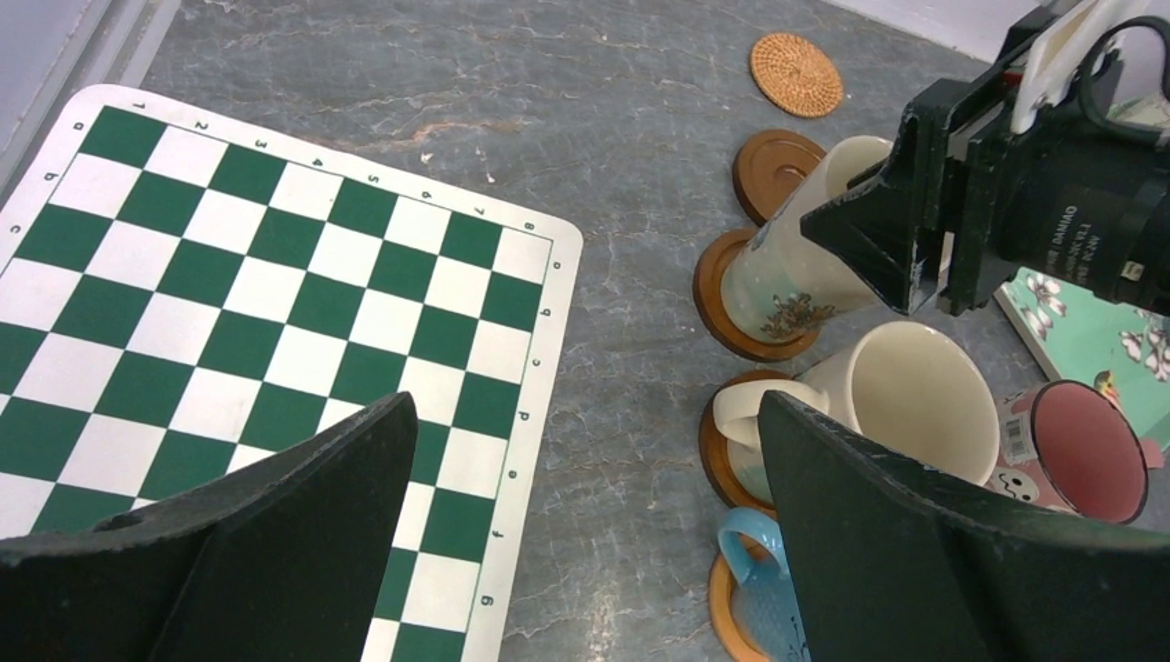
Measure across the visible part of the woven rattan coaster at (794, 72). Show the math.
Actual size ≈ 9.7 cm
Edges: (760, 39), (831, 111)
Size in the image = √((831 − 760)² + (111 − 39)²) = 101 px
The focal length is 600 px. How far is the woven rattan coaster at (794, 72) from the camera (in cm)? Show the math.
Depth = focal length × actual size / size in the image = 600 × 9.7 / 101 = 57.6 cm
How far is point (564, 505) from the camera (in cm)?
37.3
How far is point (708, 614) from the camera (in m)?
0.38
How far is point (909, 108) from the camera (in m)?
0.21
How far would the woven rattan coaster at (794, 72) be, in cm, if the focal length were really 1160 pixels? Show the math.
Depth = focal length × actual size / size in the image = 1160 × 9.7 / 101 = 111.4 cm
